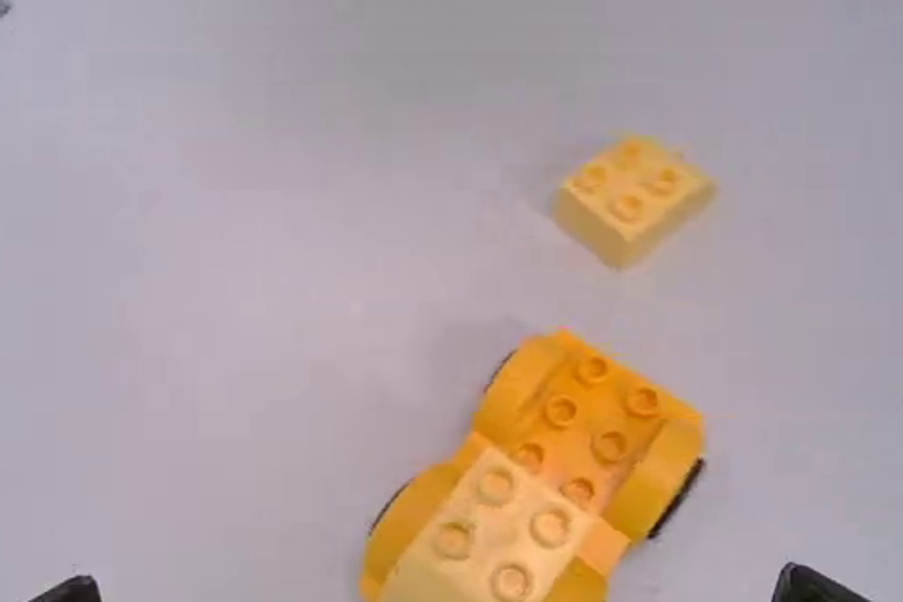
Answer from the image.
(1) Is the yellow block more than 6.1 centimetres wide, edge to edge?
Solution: No
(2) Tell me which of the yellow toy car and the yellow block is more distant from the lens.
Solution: yellow block
